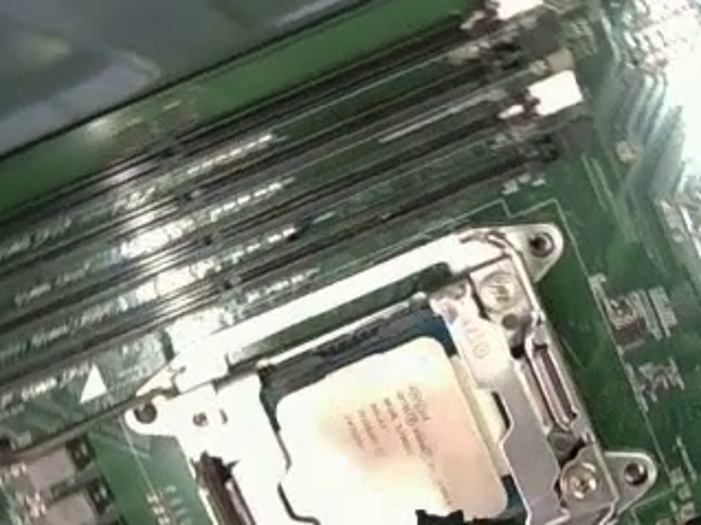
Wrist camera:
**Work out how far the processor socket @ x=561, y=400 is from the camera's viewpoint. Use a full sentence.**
The depth of the processor socket @ x=561, y=400 is 18.7 centimeters.

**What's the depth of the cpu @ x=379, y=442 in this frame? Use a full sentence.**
Relative to the camera, the cpu @ x=379, y=442 sits at a depth of 18.8 centimeters.

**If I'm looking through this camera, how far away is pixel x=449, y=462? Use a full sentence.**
The camera sees pixel x=449, y=462 at a depth of 18.8 centimeters.

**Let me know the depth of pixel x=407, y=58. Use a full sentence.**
Measured from the camera, pixel x=407, y=58 is 18.3 centimeters away.

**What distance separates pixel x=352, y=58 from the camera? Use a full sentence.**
Pixel x=352, y=58 lies at roughly 18.5 centimeters from the camera.

